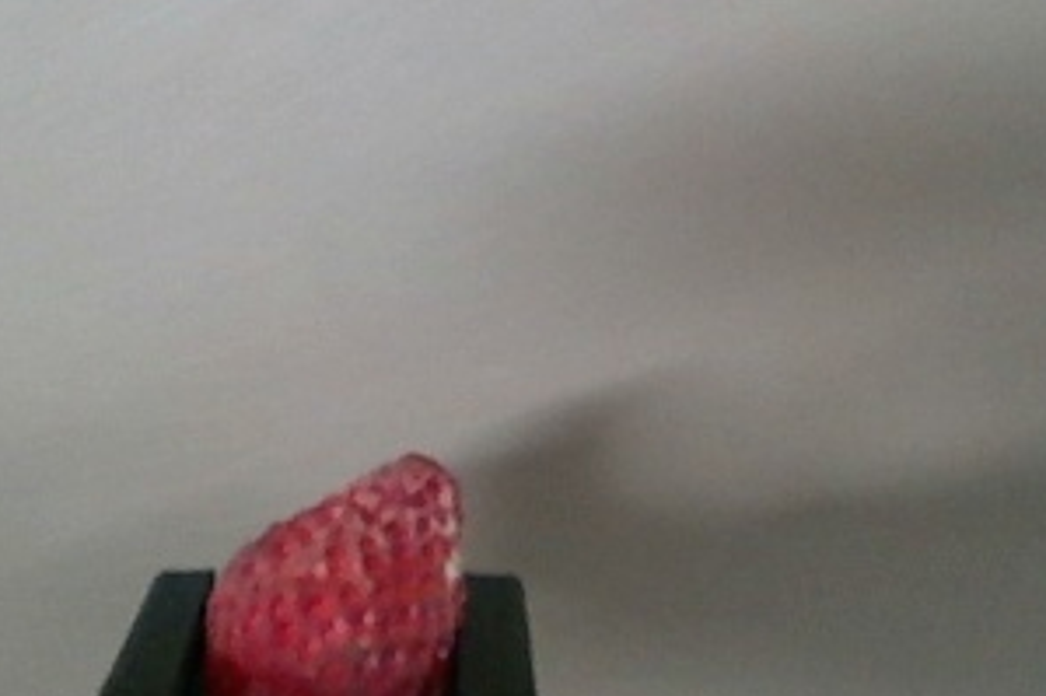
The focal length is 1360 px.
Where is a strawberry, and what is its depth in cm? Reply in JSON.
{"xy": [334, 613], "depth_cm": 13.7}
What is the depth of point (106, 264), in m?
0.215
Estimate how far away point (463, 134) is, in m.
0.201
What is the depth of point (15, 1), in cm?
21.2
